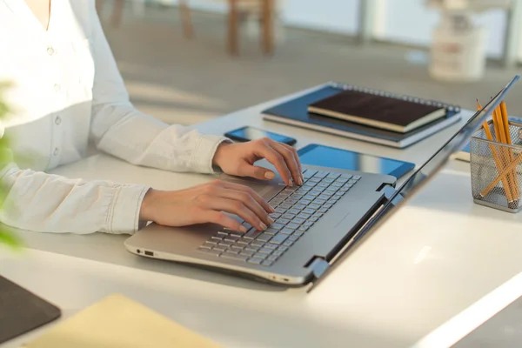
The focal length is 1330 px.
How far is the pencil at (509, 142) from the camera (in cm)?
214.5
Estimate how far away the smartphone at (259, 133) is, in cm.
243.7
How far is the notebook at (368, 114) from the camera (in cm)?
251.9
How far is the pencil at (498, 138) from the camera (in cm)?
211.6
